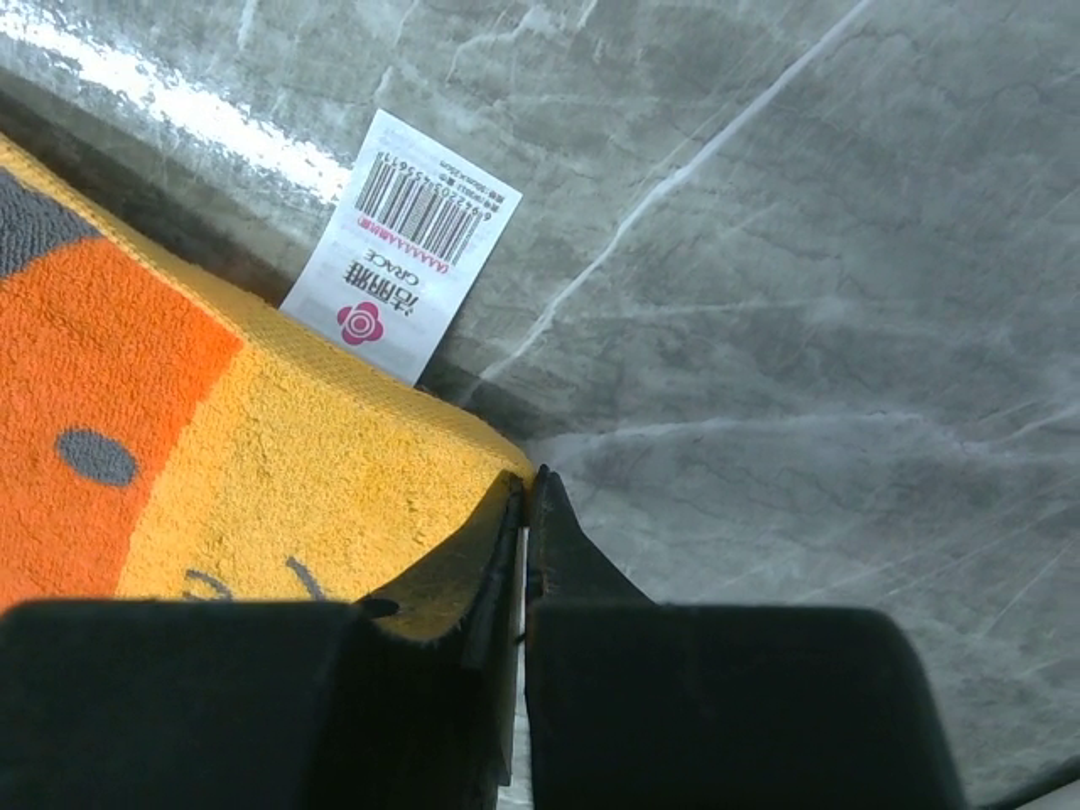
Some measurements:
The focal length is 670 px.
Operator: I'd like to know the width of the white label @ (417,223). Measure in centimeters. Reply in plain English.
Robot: The span of the white label @ (417,223) from edge to edge is 3.0 centimeters.
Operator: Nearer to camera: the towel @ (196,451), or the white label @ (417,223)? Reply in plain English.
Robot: Out of the towel @ (196,451) and the white label @ (417,223), closest to the camera is the white label.
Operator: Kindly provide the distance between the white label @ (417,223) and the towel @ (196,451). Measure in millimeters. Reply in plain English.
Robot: The real-world distance between the white label @ (417,223) and the towel @ (196,451) is approximately 79 millimeters.
